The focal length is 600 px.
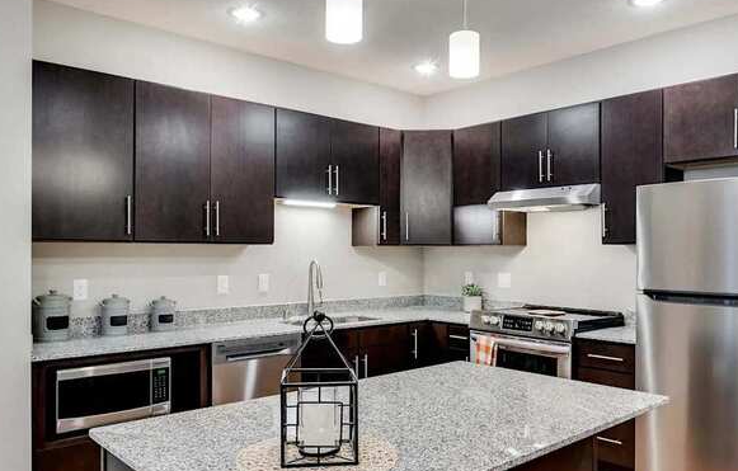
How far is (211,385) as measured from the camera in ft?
10.7

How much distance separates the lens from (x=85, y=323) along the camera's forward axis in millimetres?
3404

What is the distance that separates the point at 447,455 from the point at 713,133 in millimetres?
2657

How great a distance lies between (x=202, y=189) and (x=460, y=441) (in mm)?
2475

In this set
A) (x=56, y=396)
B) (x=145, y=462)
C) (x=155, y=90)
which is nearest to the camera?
(x=145, y=462)

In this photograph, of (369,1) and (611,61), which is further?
(611,61)

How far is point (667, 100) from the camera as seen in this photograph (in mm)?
3413

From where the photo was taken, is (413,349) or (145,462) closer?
(145,462)

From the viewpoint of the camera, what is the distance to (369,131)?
4423 mm

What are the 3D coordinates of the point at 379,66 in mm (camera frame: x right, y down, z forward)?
(76, -1244, 4411)

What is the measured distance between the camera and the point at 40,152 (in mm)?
3001

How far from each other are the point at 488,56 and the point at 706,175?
5.28 feet

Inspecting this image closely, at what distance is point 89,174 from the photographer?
10.3ft

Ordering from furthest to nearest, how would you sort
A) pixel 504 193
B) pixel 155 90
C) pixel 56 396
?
pixel 504 193, pixel 155 90, pixel 56 396

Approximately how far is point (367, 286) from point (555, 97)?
6.72 feet

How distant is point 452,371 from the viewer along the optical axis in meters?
2.50

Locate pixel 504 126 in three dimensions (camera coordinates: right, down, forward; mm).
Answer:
(975, -783, 4275)

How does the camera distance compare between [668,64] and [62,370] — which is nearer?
[62,370]

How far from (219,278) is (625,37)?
3063 millimetres

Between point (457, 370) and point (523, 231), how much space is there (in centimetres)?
224

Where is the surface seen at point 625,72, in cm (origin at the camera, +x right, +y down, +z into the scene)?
(169, -107, 392)

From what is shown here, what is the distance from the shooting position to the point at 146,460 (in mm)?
1453

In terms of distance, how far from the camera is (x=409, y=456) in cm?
145
